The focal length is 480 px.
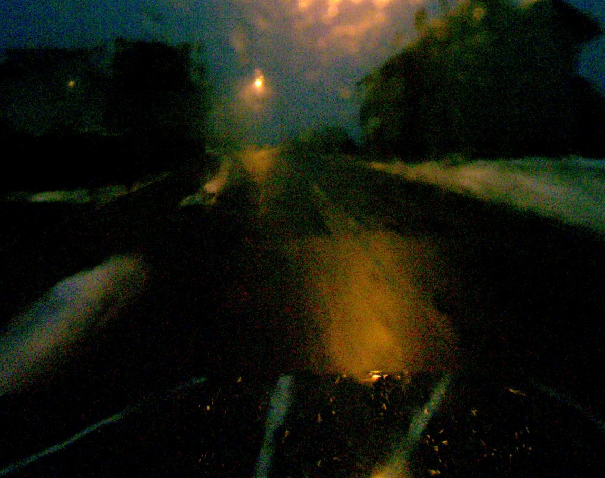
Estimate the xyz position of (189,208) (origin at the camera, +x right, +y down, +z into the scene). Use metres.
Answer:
(-2.39, -0.64, 10.04)

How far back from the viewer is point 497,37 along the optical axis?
26.6 metres

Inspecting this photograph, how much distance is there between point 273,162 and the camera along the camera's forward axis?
87.7 feet

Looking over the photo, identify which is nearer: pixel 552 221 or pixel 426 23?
pixel 552 221

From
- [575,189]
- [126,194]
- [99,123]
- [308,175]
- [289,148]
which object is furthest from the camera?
[289,148]

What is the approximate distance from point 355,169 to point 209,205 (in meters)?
12.9

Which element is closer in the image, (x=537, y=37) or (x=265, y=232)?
(x=265, y=232)

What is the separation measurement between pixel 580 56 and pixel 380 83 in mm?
12361

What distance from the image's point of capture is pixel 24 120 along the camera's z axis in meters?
28.7

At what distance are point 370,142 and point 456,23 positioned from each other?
12782 millimetres

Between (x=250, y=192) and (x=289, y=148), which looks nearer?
(x=250, y=192)

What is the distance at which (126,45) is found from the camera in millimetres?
15167

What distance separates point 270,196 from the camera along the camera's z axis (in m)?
12.4

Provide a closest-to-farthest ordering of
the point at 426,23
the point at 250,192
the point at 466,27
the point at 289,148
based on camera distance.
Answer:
1. the point at 250,192
2. the point at 466,27
3. the point at 426,23
4. the point at 289,148

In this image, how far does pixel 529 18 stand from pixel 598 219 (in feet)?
77.5

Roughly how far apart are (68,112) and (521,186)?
30.1 m

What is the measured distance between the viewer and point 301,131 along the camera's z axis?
196ft

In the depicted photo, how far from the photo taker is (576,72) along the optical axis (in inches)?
1074

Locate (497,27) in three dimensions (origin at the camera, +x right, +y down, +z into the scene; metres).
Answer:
(11.40, -12.18, 26.47)

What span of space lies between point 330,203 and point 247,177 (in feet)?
21.9

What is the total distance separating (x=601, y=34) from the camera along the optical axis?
1027 inches

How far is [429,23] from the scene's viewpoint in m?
33.5

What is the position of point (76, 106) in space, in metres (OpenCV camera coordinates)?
(-15.81, -9.09, 31.68)
